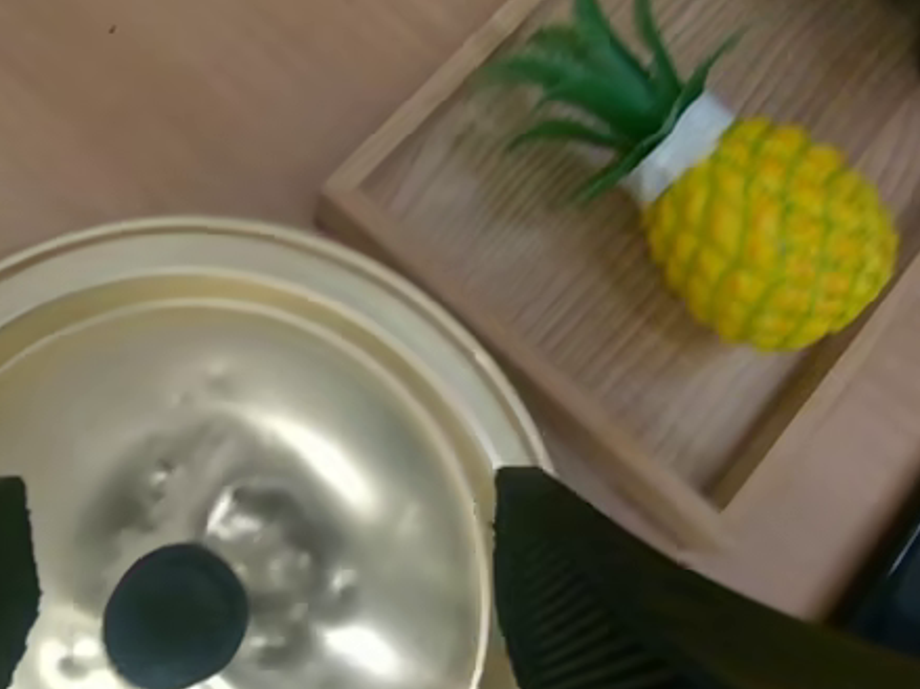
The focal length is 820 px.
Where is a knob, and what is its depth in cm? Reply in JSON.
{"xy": [174, 618], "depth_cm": 14.7}
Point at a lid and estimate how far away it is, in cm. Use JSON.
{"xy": [300, 461], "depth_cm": 18.2}
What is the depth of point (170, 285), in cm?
18.7
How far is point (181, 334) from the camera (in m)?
0.19
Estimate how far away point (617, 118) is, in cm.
23.0
